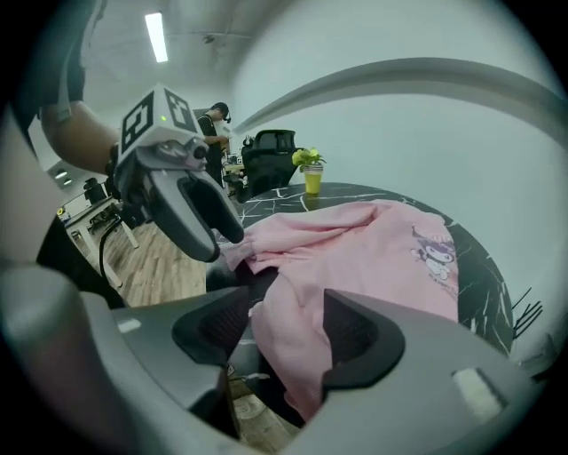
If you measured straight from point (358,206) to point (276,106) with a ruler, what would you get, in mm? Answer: 1927
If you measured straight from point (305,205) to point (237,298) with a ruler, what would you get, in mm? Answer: 354
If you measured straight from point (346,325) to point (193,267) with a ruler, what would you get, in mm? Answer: 1404
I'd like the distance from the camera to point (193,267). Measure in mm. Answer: 1074
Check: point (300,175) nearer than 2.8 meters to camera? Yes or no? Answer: yes
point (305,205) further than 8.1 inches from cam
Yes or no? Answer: yes
